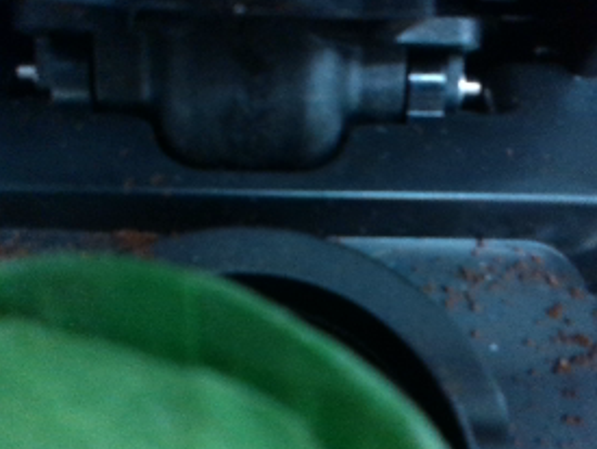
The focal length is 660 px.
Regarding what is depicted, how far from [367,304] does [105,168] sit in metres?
0.03

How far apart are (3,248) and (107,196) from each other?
0.02 m

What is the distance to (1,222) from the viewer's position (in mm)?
83

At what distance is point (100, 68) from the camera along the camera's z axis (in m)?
0.08

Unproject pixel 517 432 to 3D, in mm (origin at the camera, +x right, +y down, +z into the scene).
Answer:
(26, 24, 77)

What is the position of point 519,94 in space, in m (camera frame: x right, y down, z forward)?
(0.029, -0.017, 0.085)

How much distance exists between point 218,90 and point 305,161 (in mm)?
13

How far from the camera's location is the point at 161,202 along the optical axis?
0.260 ft

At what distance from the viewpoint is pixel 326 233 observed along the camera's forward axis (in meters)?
0.09

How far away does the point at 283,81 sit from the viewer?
76 mm

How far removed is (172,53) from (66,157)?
0.02 m

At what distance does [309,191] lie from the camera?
7.8 centimetres

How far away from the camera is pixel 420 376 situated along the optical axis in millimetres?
73

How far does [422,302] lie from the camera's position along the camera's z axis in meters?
0.07
